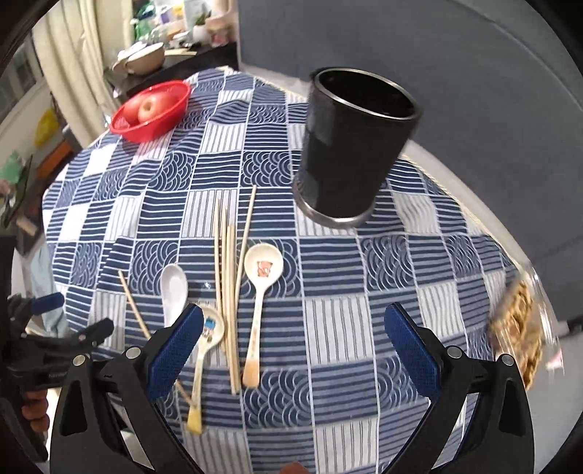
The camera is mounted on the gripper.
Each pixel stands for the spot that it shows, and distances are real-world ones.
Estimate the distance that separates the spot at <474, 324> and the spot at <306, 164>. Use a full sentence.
The distance of the spot at <474, 324> from the spot at <306, 164> is about 320 mm.
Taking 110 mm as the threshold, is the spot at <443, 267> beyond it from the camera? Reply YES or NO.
YES
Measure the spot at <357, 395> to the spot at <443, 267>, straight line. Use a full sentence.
The distance of the spot at <357, 395> from the spot at <443, 267> is about 205 mm.
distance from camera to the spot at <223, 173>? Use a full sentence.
From the viewpoint of this photo, the spot at <223, 173> is 304 mm away.
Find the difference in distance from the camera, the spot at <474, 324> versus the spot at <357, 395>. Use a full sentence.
The front-to-back separation from the spot at <357, 395> back to the spot at <474, 324> is 31 mm.
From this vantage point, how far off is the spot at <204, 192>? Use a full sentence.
From where the picture was taken, the spot at <204, 192> is about 289 mm away.
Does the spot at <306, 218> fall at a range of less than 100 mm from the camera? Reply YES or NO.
NO
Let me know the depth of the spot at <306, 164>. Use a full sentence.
The photo places the spot at <306, 164> at a depth of 235 mm.
